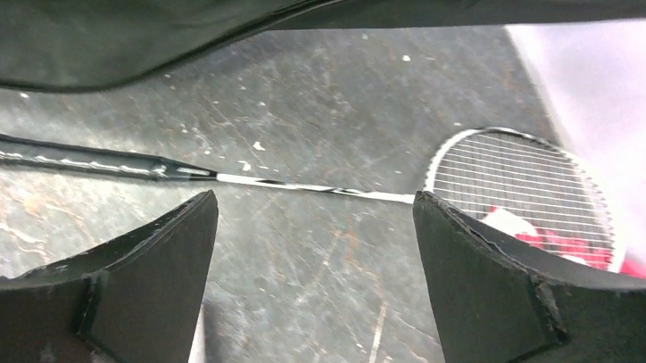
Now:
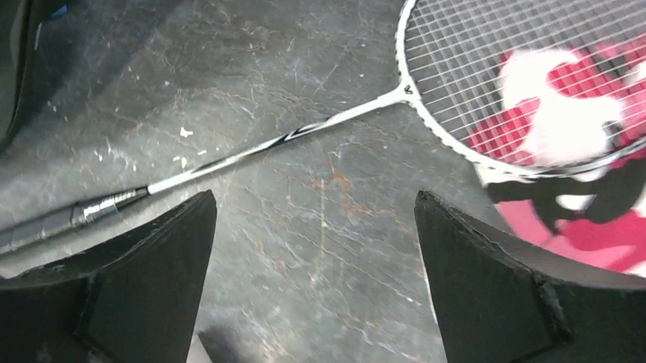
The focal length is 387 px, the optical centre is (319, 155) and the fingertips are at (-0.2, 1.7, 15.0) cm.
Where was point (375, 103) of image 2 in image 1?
[401, 197]
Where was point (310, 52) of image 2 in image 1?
[371, 138]
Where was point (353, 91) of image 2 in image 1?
[387, 180]
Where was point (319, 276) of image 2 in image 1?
[305, 299]
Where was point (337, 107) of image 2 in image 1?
[373, 186]
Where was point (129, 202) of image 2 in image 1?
[199, 178]
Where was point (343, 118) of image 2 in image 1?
[377, 196]
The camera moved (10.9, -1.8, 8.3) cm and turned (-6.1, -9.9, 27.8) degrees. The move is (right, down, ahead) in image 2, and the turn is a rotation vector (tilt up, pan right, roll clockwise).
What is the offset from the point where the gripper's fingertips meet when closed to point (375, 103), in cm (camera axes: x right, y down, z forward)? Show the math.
Same point in image 1: (401, 197)
Lens distortion: small
Without the rotation = (401, 197) rotated by (6.1, 9.9, -27.8) degrees = (473, 96)
Shift in x = 473 − 375 = 98 px
Pixels from centre = 473 − 319 = 154 px
Depth = (focal length × move right − pixels from centre × move ahead) / shift = (387 × 10.9 − 154 × 8.3) / 98 = (4218.3 − 1278.2) / 98 = 2940.1 / 98 = 30.0 cm
Right of the camera = (x − centre x) × depth / focal length = (375 − 319) × 30.0 / 387 = 4.3 cm
Down from the camera = (y − centre y) × depth / focal length = (103 − 155) × 30.0 / 387 = -4.0 cm
From the fingertips = (right, down, depth) − fingertips = (4.3, -4.0, 30.0) − (-0.2, 1.7, 15.0) = (4.5, -5.7, 15.0) cm
Between the fingers? no
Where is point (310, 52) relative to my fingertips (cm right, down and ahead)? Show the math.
Same point in image 1: (371, 138)
Lens distortion: small
Without the rotation = (371, 138) rotated by (6.1, 9.9, -27.8) degrees = (415, 56)
Shift in x = 415 − 310 = 105 px
Pixels from centre = 415 − 319 = 96 px
Depth = (focal length × move right − pixels from centre × move ahead) / shift = (387 × 10.9 − 96 × 8.3) / 105 = (4218.3 − 796.8) / 105 = 3421.5 / 105 = 32.6 cm
Right of the camera = (x − centre x) × depth / focal length = (310 − 319) × 32.6 / 387 = -0.8 cm
Down from the camera = (y − centre y) × depth / focal length = (52 − 155) × 32.6 / 387 = -8.7 cm
From the fingertips = (right, down, depth) − fingertips = (-0.8, -8.7, 32.6) − (-0.2, 1.7, 15.0) = (-0.6, -10.4, 17.6) cm
Between the fingers? no
